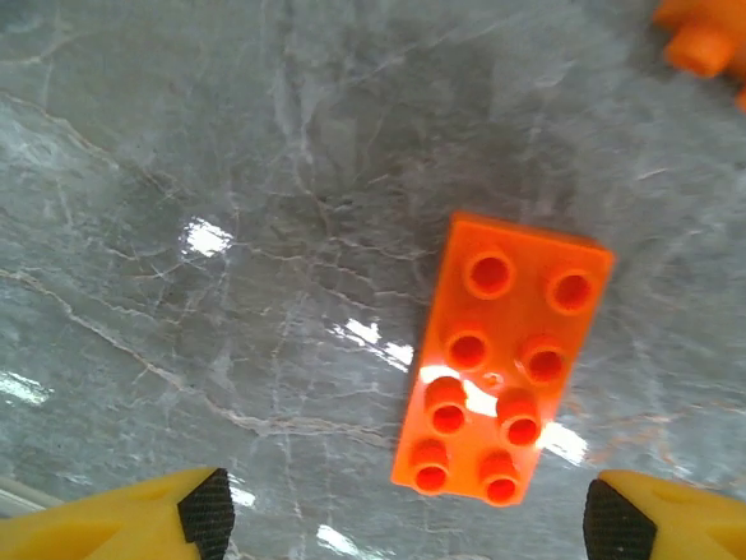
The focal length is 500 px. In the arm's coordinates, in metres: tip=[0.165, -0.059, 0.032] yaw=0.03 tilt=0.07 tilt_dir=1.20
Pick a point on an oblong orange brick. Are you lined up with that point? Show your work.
Oblong orange brick: at (501, 373)
Going straight down, the gripper lands at: (406, 429)
Offset right in the picture ≈ 0.020 m
Offset up in the picture ≈ 0.015 m
Picture right, in the arm's axes = (cos(yaw), sin(yaw)) = (cos(0.03), sin(0.03)) = (1.000, 0.030)
Picture up, in the arm's axes = (-sin(yaw), cos(yaw)) = (-0.030, 1.000)
Move = offset right × picture right + offset up × picture up = 0.020 × (1.000, 0.030) + 0.015 × (-0.030, 1.000) = (0.020, 0.016) m
Target = tip + move = (0.165, -0.059) + (0.020, 0.016) = (0.185, -0.043) m
Length of the move = √(0.020² + 0.016²) = 0.026 m
Lined up (within 0.02 m)? 0.026 ≥ 0.02, so no
